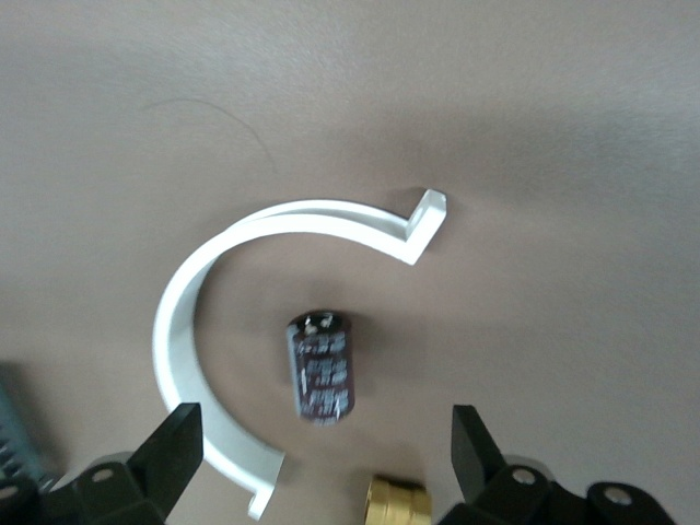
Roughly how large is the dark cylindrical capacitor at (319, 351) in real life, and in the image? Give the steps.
True span ≈ 5.3 cm
Endpoints: (317, 311), (323, 424)
Apparent span = √((323 − 317)² + (424 − 311)²) = 113 px
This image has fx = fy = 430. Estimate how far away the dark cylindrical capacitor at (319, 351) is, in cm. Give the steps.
Depth = focal length × true span ÷ apparent span = 430 × 5.3 ÷ 113 = 20.2 cm
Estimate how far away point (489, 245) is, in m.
0.189
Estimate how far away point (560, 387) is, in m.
0.210
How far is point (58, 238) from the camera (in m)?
0.214
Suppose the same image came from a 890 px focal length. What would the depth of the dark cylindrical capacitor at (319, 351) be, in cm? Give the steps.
Depth = focal length × true span ÷ apparent span = 890 × 5.3 ÷ 113 = 41.7 cm
